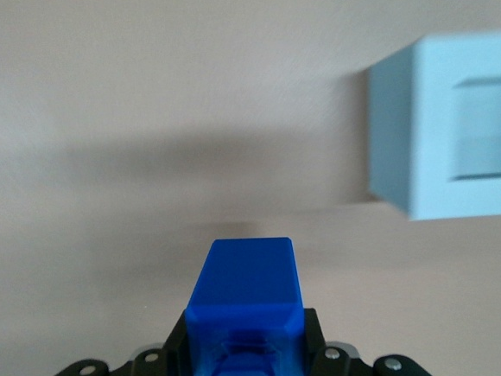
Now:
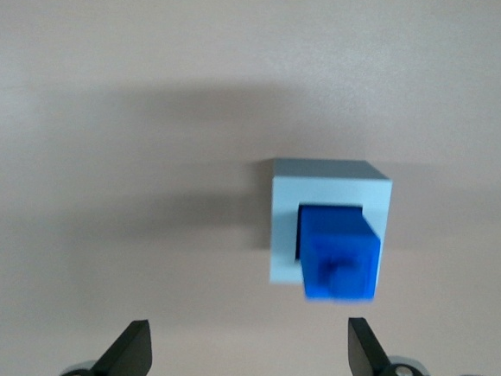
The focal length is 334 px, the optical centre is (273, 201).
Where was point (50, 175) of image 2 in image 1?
[63, 126]
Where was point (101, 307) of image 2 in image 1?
[140, 313]
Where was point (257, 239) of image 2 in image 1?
[354, 190]
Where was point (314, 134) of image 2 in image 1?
[426, 29]
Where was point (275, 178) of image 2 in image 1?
[426, 45]
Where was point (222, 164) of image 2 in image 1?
[301, 85]
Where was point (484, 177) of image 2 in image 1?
out of view
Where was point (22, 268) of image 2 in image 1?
[29, 268]
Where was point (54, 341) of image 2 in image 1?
hidden
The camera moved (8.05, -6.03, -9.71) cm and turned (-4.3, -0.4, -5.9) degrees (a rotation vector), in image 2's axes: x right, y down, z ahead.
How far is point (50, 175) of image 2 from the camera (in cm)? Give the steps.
In image 1: (63, 126)
Lens distortion: small
Without the rotation = (63, 126) rotated by (4.3, 0.4, 5.9) degrees = (72, 78)
Disparity in y = 78 - 175 = -97 px
Pixels from centre = 78 - 201 = -123 px
Depth = (focal length * move down - pixels from centre * move ahead) / disparity = (334 * (-6.03) - (-123) * (-9.71)) / (-97) = (-2014.02 - 1194.33) / (-97) = -3208.35 / (-97) = 33.1 cm
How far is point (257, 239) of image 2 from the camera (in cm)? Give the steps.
In image 1: (354, 190)
Lens distortion: small
Without the rotation = (354, 190) rotated by (4.3, 0.4, 5.9) degrees = (359, 173)
Disparity in x = 359 - 257 = 102 px
Pixels from centre = 359 - 273 = 86 px
Depth = (focal length * move right - pixels from centre * move ahead) / disparity = (334 * 8.05 - 86 * (-9.71)) / 102 = (2688.7 - (-835.06)) / 102 = 3523.76 / 102 = 34.5 cm
